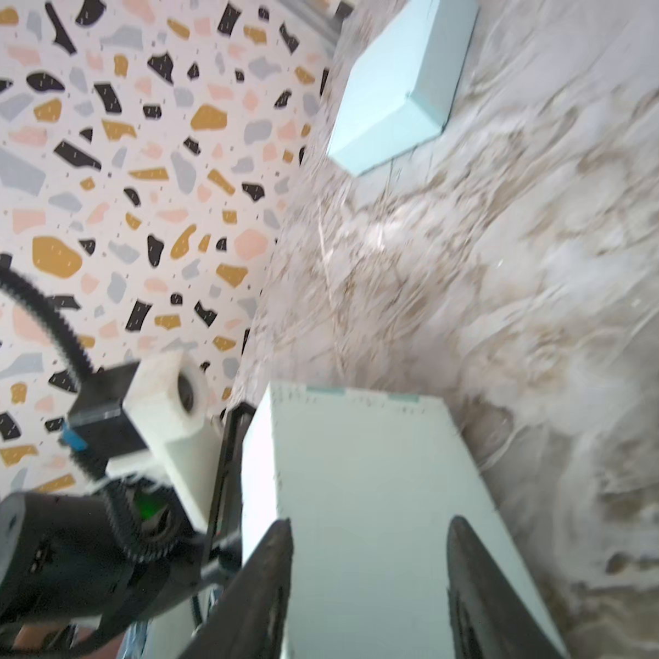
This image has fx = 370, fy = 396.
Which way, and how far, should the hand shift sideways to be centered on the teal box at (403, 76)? 1.3 inches to the right
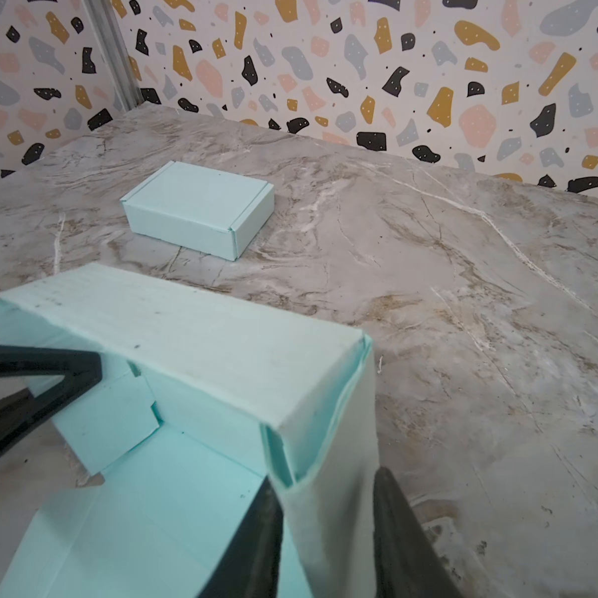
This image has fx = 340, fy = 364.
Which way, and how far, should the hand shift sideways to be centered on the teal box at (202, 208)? 5.7 inches to the left
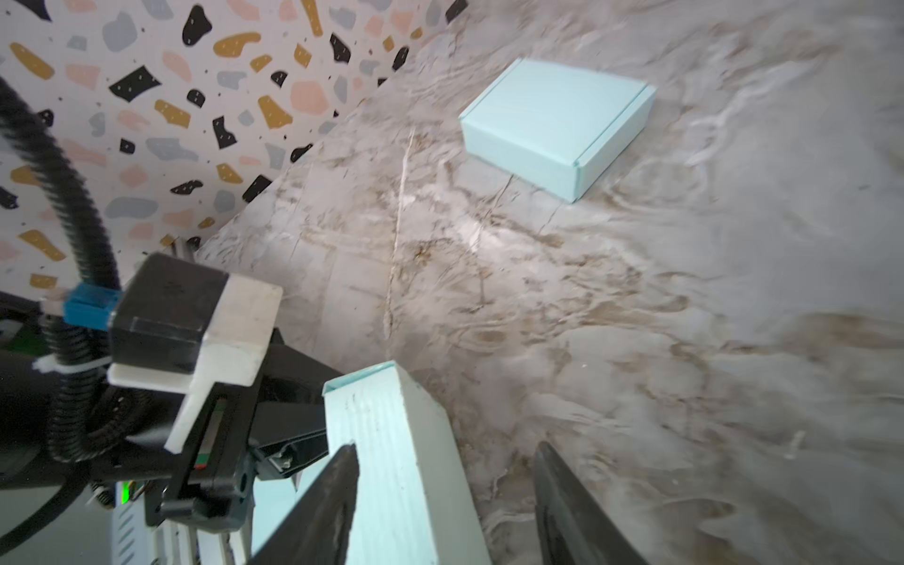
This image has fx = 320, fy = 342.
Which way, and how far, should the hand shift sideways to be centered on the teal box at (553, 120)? 4.1 inches to the right
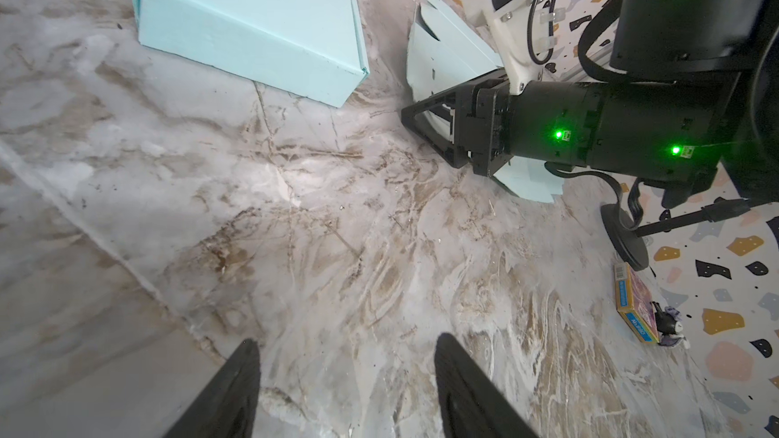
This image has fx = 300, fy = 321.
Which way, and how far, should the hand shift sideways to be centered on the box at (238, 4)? 2.6 inches to the left
